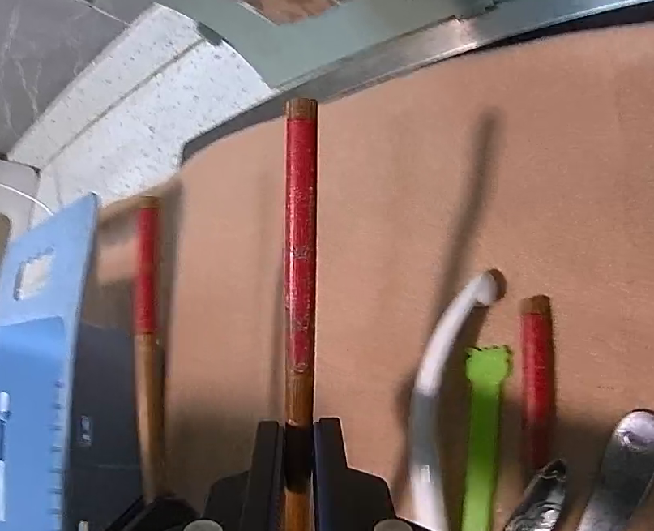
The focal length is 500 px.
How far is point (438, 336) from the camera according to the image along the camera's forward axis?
5.73 inches

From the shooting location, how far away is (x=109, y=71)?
38.4 centimetres

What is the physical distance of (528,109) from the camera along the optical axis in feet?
0.487

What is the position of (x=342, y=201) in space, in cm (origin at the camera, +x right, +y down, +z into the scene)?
(0.6, -2.5, 19.2)

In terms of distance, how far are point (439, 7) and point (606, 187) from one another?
0.129 meters

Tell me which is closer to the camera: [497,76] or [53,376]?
[497,76]

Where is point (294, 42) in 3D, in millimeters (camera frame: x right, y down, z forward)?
(-16, -117, 243)

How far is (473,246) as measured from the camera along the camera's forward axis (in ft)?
0.499

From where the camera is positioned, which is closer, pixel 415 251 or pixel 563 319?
pixel 563 319

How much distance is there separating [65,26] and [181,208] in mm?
220

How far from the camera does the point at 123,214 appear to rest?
0.349 meters

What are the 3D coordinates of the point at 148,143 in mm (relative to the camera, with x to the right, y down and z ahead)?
(-138, -98, 366)

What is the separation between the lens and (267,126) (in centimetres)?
23.7

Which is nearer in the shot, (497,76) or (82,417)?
(497,76)

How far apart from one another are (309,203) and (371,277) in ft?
0.232

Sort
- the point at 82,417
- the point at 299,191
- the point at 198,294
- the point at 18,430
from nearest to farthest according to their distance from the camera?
the point at 299,191 → the point at 82,417 → the point at 198,294 → the point at 18,430

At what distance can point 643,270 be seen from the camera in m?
0.117

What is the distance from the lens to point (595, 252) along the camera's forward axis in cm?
12.7

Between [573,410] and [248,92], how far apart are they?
258 millimetres

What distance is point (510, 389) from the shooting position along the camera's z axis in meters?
0.134

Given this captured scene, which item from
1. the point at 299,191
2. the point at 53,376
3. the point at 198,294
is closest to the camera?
the point at 299,191

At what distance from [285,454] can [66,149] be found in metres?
0.503

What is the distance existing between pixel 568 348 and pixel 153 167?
314 millimetres
